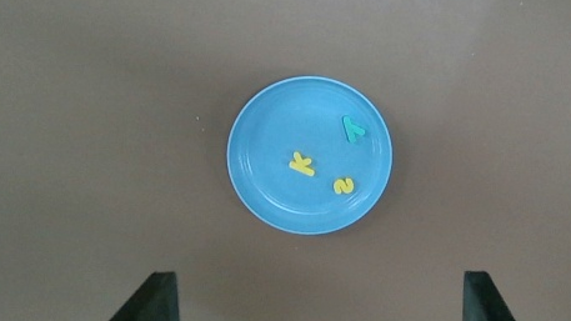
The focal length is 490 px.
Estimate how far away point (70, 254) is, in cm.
61.4
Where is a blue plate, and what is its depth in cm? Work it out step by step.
Position in the image: (316, 119)
Opposite edges: (228, 155), (391, 155)
Size in pixels = 391 - 228 = 163 px
Physical size: about 19.8 cm
Depth = focal length * physical size / size in pixels = 490 * 19.8 / 163 = 59.5 cm
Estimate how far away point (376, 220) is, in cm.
63.1
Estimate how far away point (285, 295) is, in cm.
64.1
